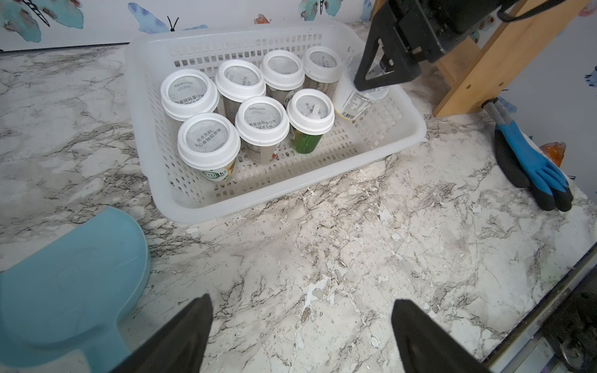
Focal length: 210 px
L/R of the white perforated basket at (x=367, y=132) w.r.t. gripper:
Right
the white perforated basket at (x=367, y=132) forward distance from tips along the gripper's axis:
11.5in
